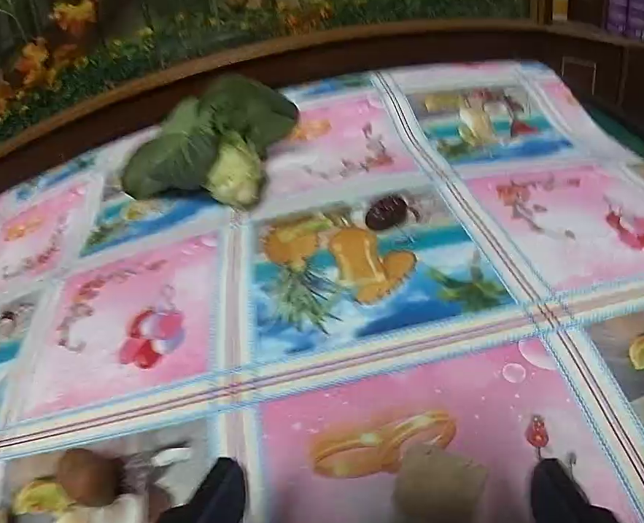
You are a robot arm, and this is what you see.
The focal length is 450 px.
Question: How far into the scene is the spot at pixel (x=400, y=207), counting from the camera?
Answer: The camera is 25.9 cm from the spot at pixel (x=400, y=207).

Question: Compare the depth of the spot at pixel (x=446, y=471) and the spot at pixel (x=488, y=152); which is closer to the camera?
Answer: The spot at pixel (x=446, y=471) is closest.

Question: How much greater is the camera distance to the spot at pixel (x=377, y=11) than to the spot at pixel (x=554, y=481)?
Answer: Approximately 98.5 cm.

